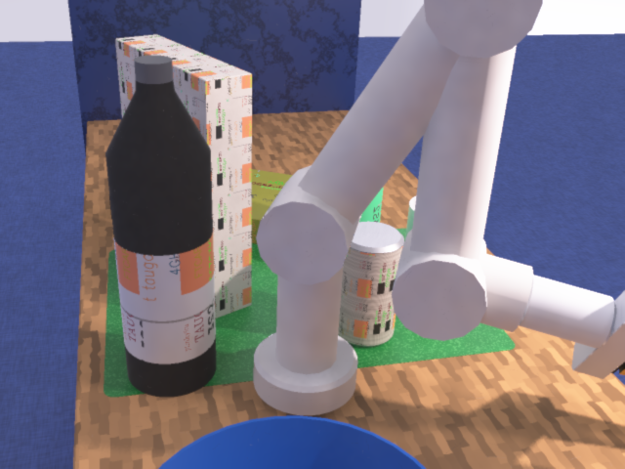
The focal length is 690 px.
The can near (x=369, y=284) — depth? about 705mm
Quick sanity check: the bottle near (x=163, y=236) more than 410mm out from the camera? yes
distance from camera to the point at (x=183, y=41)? about 1333mm
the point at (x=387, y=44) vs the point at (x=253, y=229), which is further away the point at (x=387, y=44)
